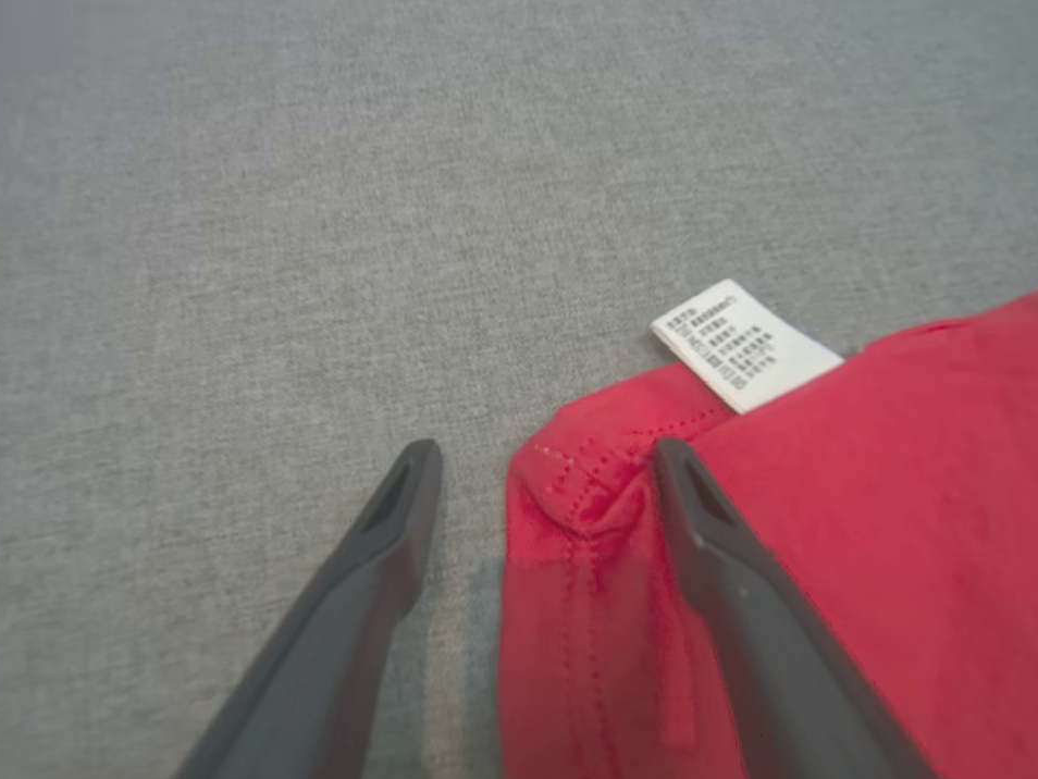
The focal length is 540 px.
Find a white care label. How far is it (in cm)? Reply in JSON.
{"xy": [746, 344], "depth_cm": 11.3}
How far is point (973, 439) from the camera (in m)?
0.10
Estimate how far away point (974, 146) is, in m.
0.15
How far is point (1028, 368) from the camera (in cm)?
10.7
